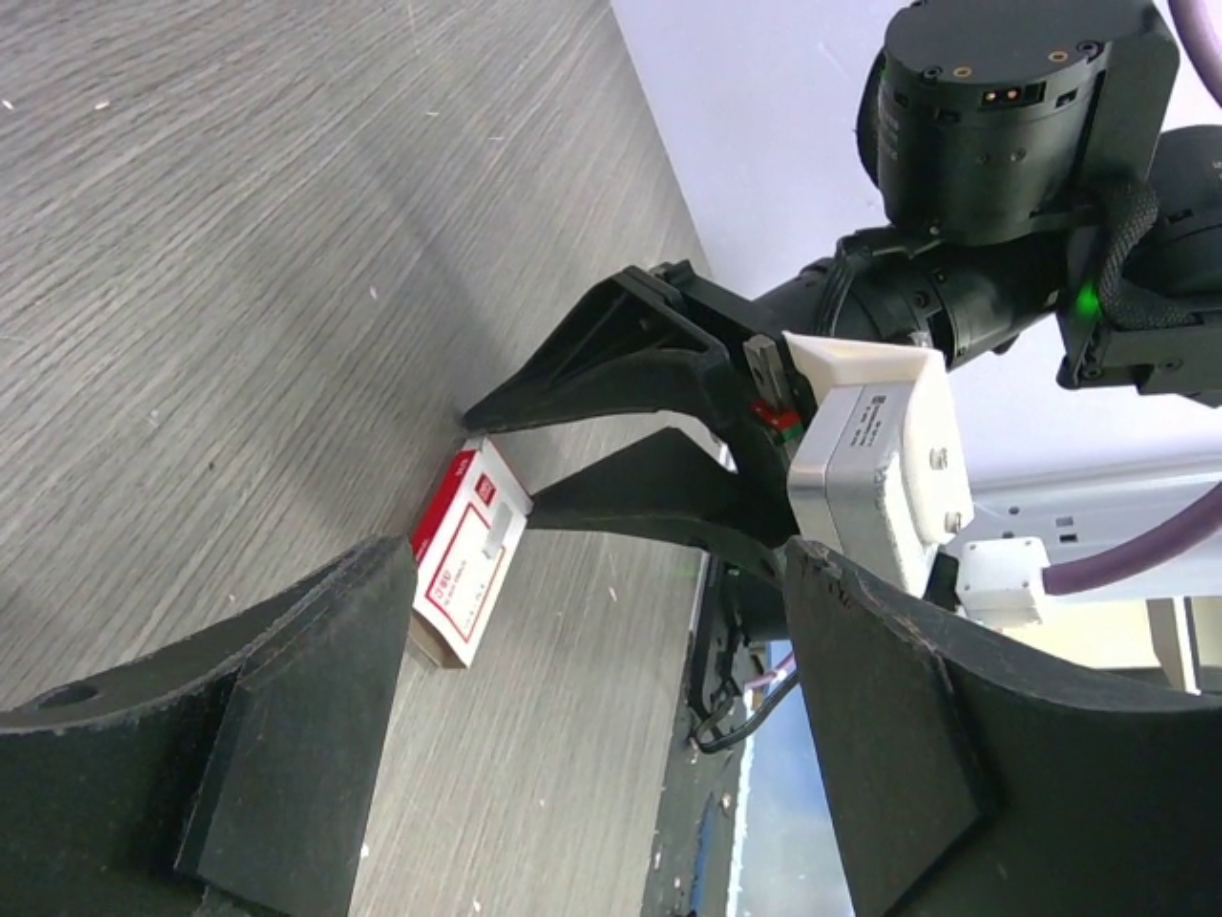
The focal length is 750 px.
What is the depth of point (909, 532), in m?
0.166
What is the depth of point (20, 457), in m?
0.151
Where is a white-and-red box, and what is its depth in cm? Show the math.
Pixel: (468, 533)
Opposite edges: (423, 648), (500, 454)
Size in the image = sqrt((500 - 423)^2 + (648 - 454)^2) = 209 px
Actual size ≈ 7.8 cm
Distance from the camera = focal length * actual size / size in the image = 750 * 7.8 / 209 = 28.0 cm
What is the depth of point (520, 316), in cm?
33.9
